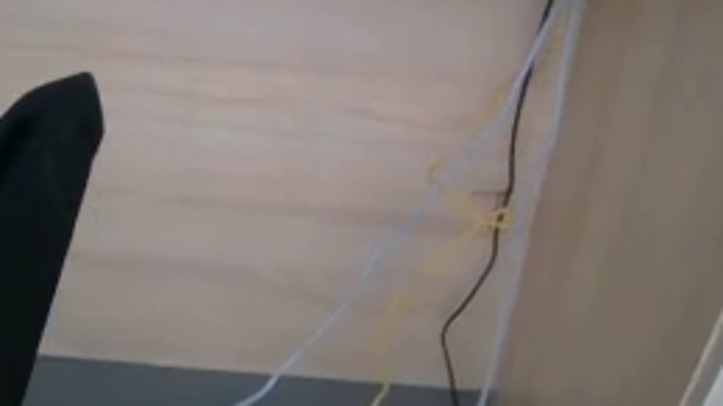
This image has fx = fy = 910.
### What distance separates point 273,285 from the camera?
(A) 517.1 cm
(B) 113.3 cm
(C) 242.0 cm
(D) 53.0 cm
B

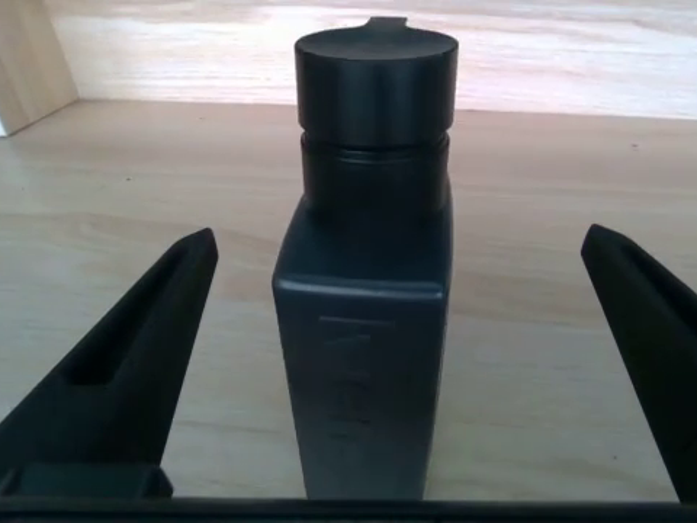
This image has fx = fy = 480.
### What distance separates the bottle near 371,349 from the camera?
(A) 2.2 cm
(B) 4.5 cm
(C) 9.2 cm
C

